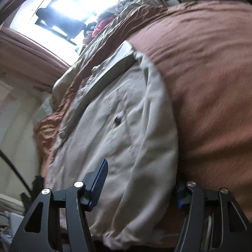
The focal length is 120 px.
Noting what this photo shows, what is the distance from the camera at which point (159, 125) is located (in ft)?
0.359

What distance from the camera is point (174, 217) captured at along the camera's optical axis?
7.8 cm

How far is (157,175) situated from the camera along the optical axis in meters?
0.092

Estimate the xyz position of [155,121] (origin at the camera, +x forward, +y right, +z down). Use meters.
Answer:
(0.112, 0.028, -0.005)

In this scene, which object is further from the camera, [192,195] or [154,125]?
[154,125]

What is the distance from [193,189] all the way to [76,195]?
81mm

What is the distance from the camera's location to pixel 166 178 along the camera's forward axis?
0.088m

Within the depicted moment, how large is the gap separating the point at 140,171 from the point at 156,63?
0.678 feet

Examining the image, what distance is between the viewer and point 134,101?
185 millimetres

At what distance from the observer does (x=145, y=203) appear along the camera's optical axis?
0.088 m

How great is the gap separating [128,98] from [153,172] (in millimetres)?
134

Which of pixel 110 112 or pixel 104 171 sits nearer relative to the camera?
pixel 104 171

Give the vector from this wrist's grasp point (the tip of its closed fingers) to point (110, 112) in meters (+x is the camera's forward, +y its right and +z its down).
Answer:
(0.096, -0.039, -0.064)

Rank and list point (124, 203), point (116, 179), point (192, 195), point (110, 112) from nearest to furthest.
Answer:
point (192, 195), point (124, 203), point (116, 179), point (110, 112)

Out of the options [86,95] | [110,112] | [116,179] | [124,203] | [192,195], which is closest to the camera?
[192,195]

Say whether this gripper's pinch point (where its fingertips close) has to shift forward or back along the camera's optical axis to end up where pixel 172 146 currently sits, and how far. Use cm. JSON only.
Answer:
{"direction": "back", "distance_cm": 2.8}

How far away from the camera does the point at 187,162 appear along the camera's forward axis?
0.097m

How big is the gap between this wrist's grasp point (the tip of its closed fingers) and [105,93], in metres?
0.200

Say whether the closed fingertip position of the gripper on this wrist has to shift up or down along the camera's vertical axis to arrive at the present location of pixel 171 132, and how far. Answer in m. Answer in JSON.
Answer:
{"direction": "up", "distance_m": 0.033}

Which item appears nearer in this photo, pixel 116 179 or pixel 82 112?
pixel 116 179

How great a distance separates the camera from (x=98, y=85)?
30.2cm

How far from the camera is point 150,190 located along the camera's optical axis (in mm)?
91

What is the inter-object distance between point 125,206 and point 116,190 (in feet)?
0.132

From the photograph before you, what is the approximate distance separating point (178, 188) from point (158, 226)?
0.161 ft

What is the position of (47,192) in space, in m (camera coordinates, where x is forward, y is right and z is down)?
(0.067, -0.060, 0.049)

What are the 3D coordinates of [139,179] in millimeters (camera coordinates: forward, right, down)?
(95, 11, 45)

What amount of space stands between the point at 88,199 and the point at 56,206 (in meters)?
0.028
